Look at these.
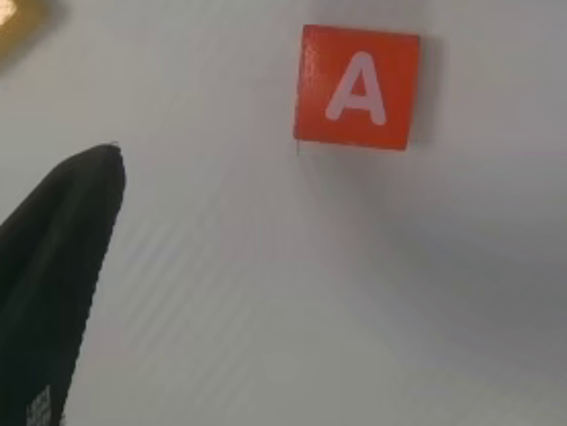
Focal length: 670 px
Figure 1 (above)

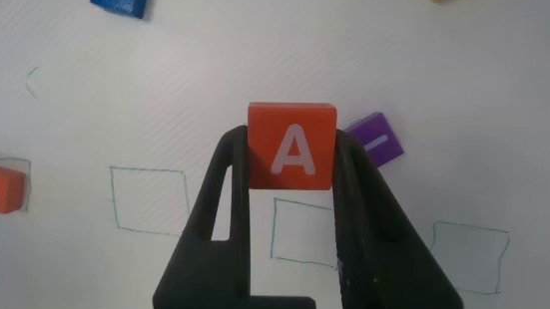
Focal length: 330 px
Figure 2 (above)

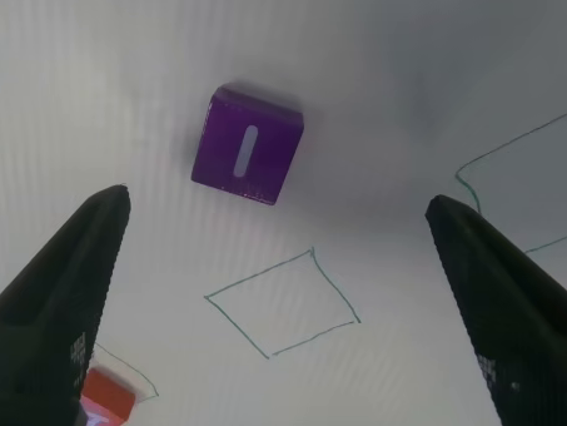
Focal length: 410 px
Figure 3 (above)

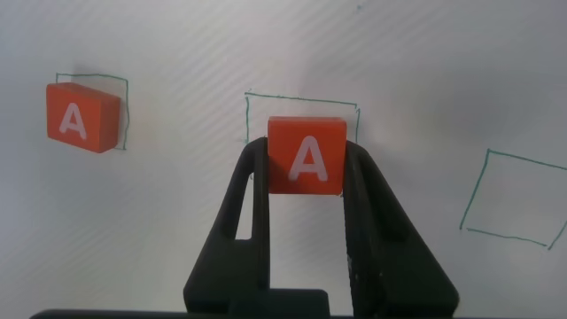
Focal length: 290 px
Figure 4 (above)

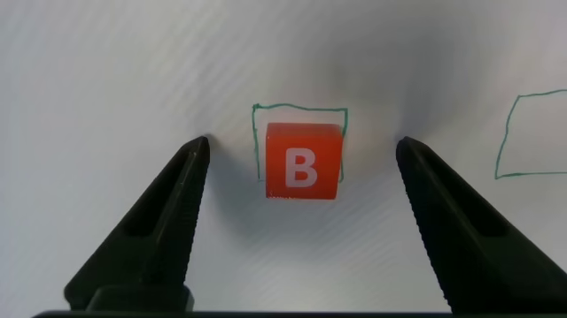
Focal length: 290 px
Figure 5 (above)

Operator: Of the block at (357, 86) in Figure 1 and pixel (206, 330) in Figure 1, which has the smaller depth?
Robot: block at (357, 86) in Figure 1
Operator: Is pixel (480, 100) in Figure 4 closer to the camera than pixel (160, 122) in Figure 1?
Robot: Yes.
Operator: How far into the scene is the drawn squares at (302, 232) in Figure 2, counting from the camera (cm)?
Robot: 23.3
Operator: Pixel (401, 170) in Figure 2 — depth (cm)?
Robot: 22.2
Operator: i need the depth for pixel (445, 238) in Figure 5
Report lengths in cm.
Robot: 8.7
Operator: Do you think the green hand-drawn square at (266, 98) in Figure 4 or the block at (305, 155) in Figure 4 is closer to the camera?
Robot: block
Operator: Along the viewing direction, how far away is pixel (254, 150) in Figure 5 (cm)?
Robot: 12.8
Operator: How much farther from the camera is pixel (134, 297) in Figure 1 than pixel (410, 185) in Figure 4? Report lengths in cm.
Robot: 5.4
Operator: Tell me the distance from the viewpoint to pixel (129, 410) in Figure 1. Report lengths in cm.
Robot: 21.5
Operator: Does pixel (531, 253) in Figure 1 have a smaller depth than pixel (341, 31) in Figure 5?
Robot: No.
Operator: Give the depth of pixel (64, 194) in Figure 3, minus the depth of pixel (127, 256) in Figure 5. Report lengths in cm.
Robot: 8.4
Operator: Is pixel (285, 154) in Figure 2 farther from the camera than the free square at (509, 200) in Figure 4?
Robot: No.
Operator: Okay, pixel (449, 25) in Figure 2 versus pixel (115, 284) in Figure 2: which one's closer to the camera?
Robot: pixel (449, 25) in Figure 2
